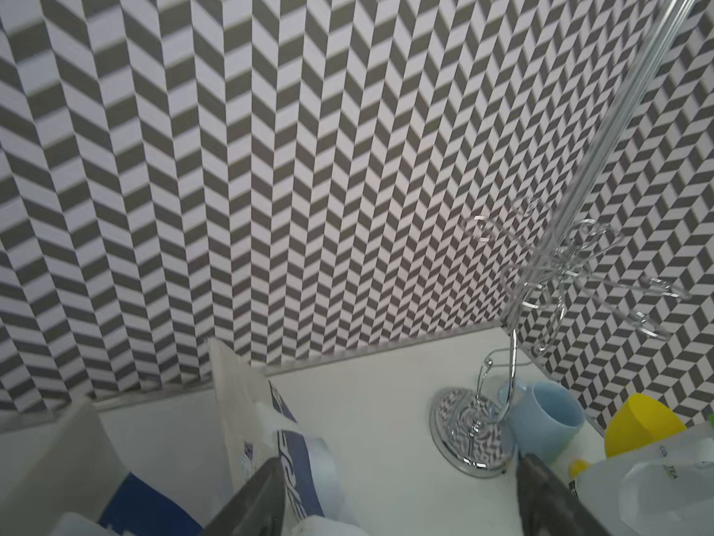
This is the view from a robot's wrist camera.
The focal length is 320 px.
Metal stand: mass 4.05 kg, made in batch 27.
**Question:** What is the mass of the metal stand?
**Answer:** 4.05 kg

**Question:** Estimate how far the spot at (507, 497) lies from the yellow cup at (639, 423) in the physical scene. Give it in cm.
**Answer:** 21.3

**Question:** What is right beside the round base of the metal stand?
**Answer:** A light blue cup

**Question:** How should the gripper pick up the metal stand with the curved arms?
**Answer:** Grip the upright post and keep it level

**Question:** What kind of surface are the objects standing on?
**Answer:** A plain white countertop

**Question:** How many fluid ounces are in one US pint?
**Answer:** 16 fluid ounces

